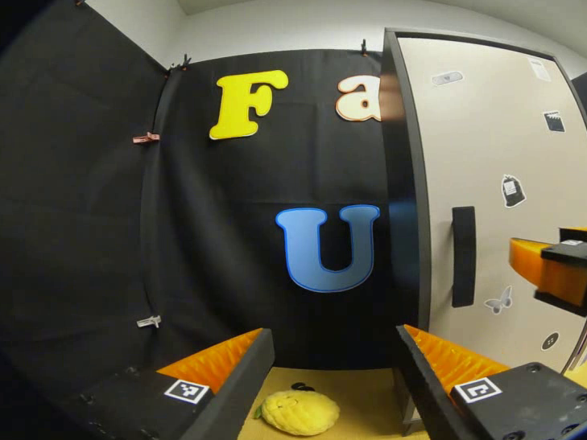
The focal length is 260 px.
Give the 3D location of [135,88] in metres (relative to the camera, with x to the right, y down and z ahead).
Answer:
(-0.626, -0.543, 0.719)

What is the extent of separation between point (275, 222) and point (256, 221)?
0.06 metres

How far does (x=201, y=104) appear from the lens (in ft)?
2.83

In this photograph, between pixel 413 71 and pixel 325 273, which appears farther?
pixel 325 273

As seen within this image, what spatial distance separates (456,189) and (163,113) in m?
1.04

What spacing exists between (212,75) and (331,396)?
138.6 cm

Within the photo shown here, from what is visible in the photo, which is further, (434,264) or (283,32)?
(283,32)

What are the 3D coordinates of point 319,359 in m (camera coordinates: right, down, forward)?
(0.071, 0.560, 0.787)

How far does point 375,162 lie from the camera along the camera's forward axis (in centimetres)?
78.2

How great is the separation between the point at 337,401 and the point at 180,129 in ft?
3.84

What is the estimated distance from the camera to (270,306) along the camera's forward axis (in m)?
0.81

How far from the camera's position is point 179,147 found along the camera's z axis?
0.85 m

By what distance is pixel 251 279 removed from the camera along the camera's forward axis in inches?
32.07

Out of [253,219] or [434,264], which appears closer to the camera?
[434,264]

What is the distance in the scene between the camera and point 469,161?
28.4 cm

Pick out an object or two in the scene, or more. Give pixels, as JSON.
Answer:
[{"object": "yellow lemon-shaped toy", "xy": [300, 411]}]

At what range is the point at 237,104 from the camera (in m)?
0.84

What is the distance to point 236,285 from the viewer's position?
822mm
